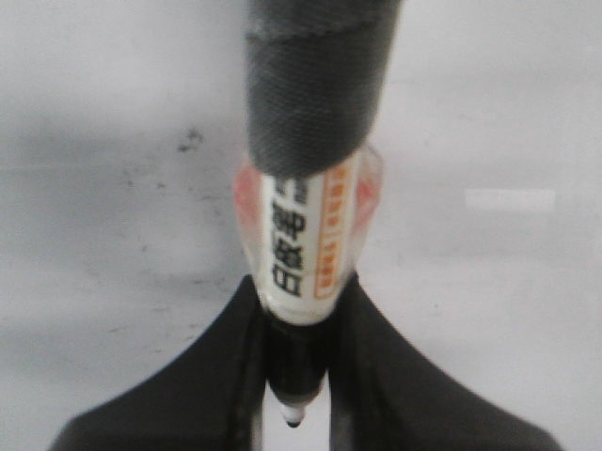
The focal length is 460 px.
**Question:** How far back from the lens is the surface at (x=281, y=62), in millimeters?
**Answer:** 65 millimeters

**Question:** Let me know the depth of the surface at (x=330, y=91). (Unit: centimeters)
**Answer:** 6.7 centimeters

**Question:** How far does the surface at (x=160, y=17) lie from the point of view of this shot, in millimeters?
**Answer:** 91 millimeters

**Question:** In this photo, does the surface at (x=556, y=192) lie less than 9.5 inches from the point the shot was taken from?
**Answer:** Yep

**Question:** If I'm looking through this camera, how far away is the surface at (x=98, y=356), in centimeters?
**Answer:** 17.1 centimeters

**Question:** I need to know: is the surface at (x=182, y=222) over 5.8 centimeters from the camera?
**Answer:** Yep

